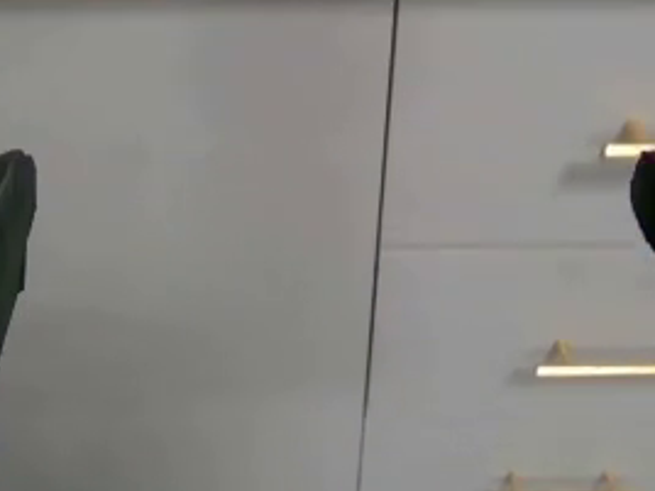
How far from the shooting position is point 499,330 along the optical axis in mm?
637

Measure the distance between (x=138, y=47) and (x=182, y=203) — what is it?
0.13 m

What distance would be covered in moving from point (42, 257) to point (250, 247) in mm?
148

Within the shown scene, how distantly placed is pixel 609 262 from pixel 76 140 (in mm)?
369

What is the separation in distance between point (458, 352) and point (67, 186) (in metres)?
0.34

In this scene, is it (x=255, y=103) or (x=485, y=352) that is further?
(x=485, y=352)

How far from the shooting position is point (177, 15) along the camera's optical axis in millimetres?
408

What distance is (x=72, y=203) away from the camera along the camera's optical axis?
1.696 feet

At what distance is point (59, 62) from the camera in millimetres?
428

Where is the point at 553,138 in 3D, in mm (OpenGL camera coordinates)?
(135, 65, -485)

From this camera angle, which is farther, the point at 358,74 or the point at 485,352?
the point at 485,352

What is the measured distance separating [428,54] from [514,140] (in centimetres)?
8.6

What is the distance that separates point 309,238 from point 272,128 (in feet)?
0.34

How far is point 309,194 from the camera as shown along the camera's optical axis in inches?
20.26

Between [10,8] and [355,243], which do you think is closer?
[10,8]

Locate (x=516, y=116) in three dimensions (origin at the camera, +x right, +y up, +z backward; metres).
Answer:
(0.110, 0.076, -0.472)

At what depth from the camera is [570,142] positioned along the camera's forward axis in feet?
1.60

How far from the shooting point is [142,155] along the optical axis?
1.586 feet

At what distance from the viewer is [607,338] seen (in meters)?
0.65

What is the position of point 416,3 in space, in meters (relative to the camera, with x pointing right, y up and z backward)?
(0.046, 0.125, -0.411)

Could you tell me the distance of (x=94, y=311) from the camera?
609mm
